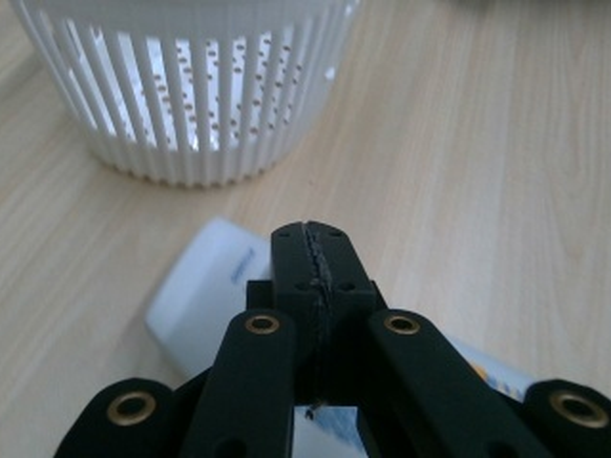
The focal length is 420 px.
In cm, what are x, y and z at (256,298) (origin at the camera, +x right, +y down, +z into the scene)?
(-1.0, 1.5, 8.7)

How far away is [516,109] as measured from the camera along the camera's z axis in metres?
0.250

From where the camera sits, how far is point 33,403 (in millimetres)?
135

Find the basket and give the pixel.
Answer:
(189, 86)

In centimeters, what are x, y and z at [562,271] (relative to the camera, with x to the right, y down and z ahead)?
(11.8, 2.0, 20.1)

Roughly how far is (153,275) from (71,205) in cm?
5.0

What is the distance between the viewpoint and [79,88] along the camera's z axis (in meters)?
0.137

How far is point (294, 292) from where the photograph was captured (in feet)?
0.257

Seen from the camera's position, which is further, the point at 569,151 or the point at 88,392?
the point at 569,151

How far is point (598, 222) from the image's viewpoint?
0.719 ft

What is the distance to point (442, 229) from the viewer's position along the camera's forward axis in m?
0.200

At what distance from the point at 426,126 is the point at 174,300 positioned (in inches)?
6.29

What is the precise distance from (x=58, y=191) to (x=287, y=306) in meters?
0.146

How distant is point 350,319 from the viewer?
3.15 inches

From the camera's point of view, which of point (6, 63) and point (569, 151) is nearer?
point (6, 63)

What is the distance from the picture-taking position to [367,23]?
26.5 centimetres

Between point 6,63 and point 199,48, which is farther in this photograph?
point 6,63

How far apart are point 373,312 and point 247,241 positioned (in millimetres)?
103
